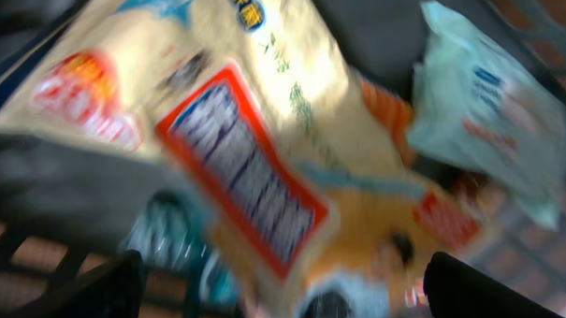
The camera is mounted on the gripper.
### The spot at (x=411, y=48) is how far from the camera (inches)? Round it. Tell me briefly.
The scene depth at the spot at (x=411, y=48) is 7 in.

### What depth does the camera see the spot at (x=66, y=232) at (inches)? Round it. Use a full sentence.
The spot at (x=66, y=232) has a depth from the camera of 7 in.

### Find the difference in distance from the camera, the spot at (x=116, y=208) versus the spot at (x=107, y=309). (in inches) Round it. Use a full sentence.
Taking the spot at (x=107, y=309) as the reference, the spot at (x=116, y=208) is farther away by 4 in.

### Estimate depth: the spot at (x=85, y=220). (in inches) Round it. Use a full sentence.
Measured from the camera, the spot at (x=85, y=220) is 7 in away.

